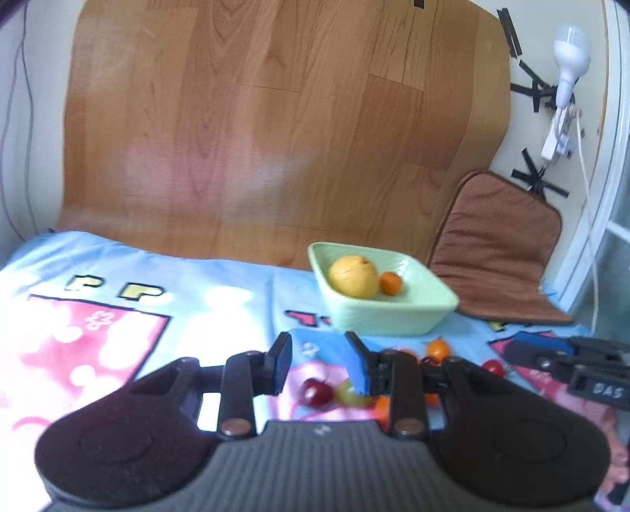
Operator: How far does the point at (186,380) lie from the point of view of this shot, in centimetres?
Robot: 8
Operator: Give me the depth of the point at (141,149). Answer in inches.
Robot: 14
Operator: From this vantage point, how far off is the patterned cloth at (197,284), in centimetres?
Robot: 34
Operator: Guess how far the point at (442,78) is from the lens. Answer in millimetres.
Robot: 361
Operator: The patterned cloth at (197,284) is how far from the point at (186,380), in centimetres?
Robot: 29
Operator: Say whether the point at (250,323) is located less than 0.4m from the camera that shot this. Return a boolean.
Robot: true
